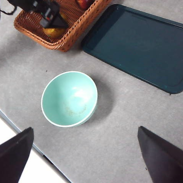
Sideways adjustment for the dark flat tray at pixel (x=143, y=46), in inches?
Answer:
For the dark flat tray at pixel (x=143, y=46): 5.3in to the right.
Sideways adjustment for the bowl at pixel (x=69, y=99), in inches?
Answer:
For the bowl at pixel (x=69, y=99): 1.5in to the left.
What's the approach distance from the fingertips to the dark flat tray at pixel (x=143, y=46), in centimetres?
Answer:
Roughly 30.7cm ahead of the tips.
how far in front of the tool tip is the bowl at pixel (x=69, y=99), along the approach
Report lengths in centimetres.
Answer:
Approximately 26.1cm.
